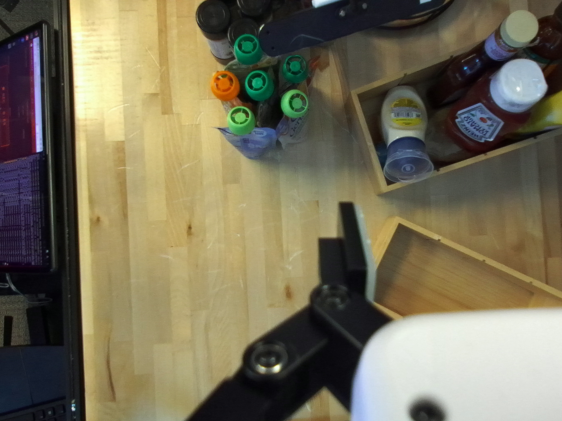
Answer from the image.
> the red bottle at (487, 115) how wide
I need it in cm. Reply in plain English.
The width of the red bottle at (487, 115) is 7.1 cm.
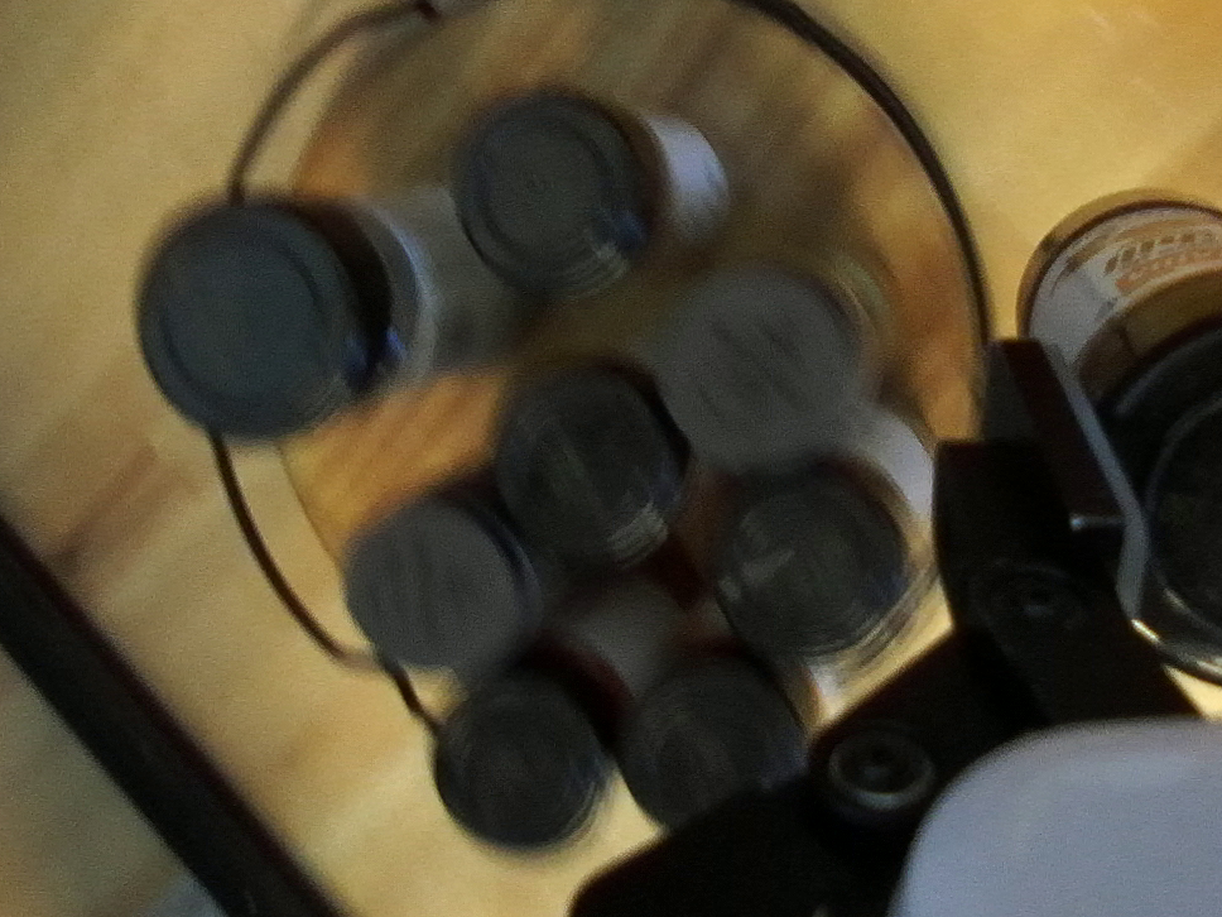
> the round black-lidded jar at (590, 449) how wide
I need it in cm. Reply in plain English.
The width of the round black-lidded jar at (590, 449) is 4.3 cm.
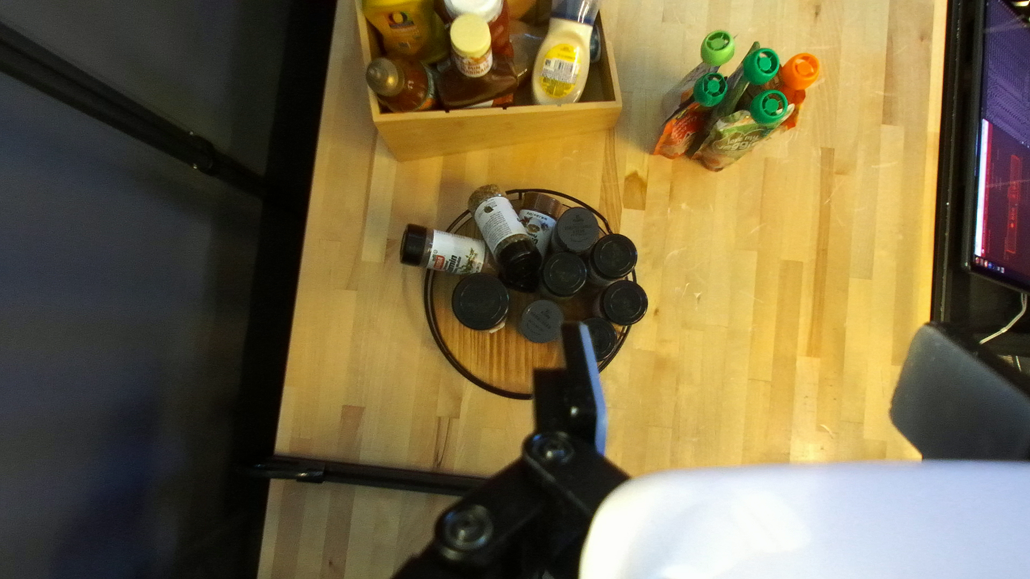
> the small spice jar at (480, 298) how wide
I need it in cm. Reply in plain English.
The width of the small spice jar at (480, 298) is 5.5 cm.
